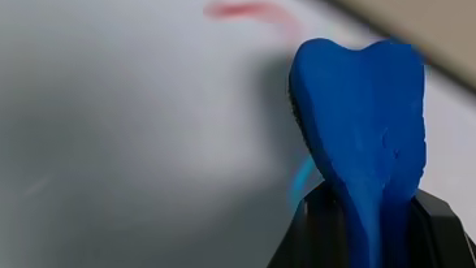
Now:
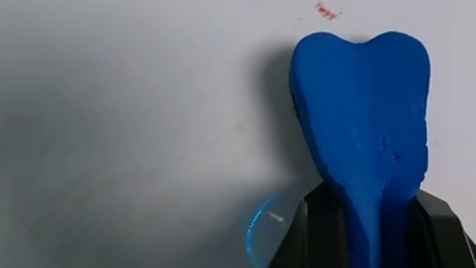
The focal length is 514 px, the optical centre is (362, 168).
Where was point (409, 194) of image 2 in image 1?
on the gripper
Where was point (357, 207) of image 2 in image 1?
on the gripper
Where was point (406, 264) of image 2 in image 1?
on the gripper
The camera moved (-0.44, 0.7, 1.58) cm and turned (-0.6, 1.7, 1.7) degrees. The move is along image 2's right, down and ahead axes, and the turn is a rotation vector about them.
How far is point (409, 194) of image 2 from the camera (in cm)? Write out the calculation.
Match in image 1: it moves with the camera, so can't triangulate
Depth by eye ≈ 12.4 cm
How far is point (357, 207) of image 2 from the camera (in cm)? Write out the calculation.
Match in image 1: it moves with the camera, so can't triangulate
Depth by eye ≈ 11.6 cm
